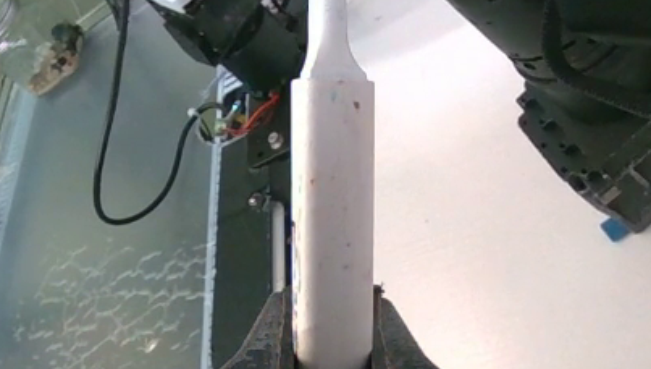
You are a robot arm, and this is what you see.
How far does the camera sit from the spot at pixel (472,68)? 51.9cm
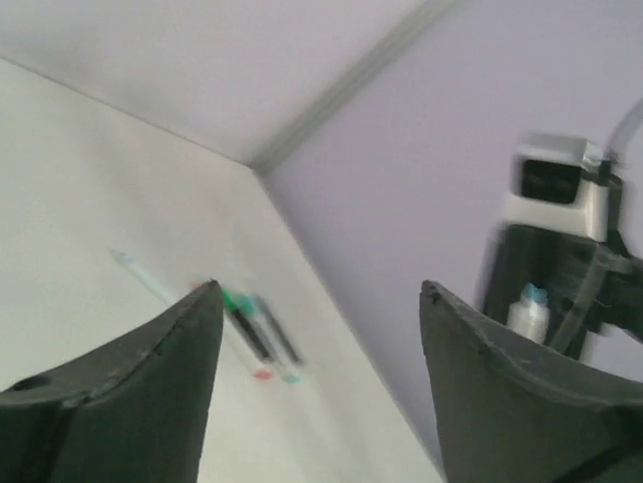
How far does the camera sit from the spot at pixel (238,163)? 94.8cm
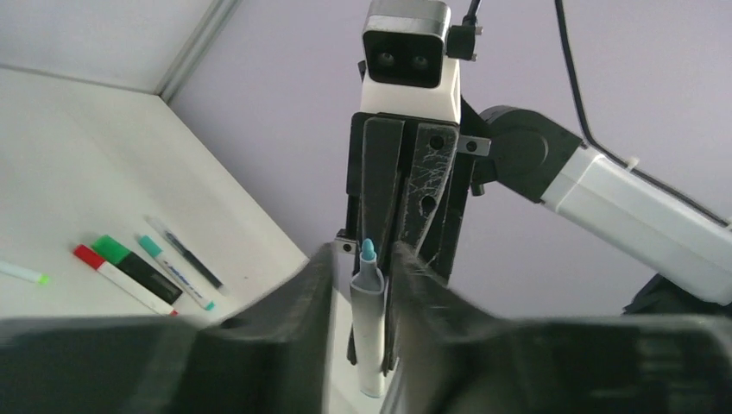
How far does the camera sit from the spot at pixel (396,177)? 19.6cm
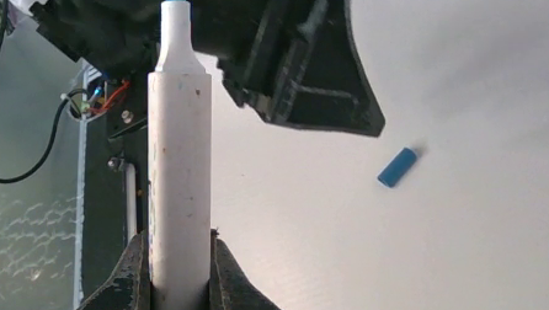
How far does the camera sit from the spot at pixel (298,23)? 29.1cm
